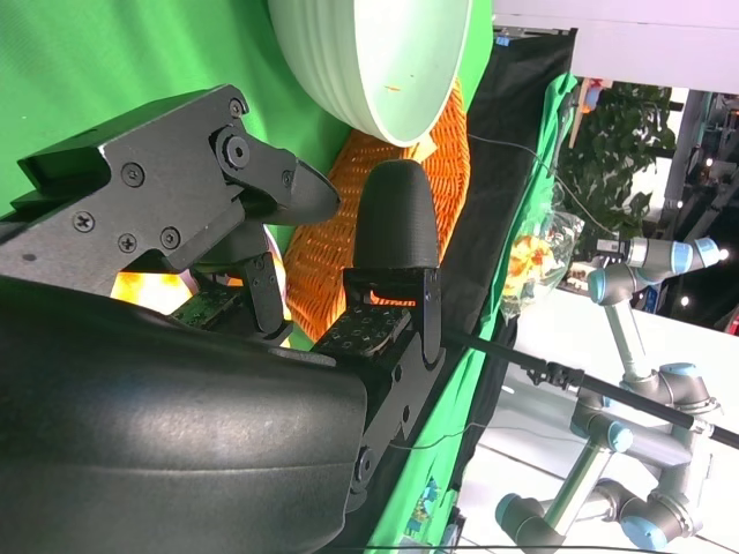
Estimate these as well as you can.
At what distance from the camera does the point at (671, 307) appear in cm? Number only.
=> 525.9
Can you tell me whether the point at (700, 231) or the point at (550, 37) is closer to the camera?
=> point at (550, 37)
Distance from camera to the point at (588, 245): does it exceed 300 centimeters?
=> No
More than 68 centimeters between the camera and the point at (482, 285)?
=> Yes
The point at (387, 122) and the point at (543, 111): which of them is farther from the lens?
=> point at (543, 111)
